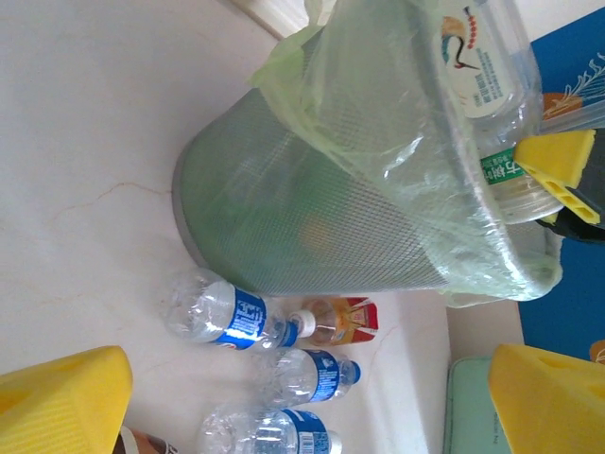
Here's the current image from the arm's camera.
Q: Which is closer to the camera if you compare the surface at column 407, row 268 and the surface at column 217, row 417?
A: surface at column 407, row 268
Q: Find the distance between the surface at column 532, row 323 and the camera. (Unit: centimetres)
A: 74.4
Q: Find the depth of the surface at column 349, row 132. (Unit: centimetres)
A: 20.5
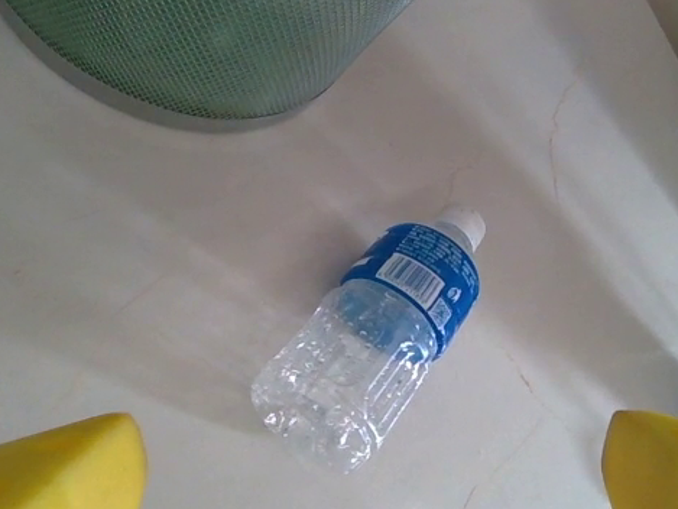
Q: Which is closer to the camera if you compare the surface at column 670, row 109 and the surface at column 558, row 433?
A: surface at column 558, row 433
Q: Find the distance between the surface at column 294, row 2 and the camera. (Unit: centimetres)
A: 21.1
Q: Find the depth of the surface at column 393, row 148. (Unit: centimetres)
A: 37.2
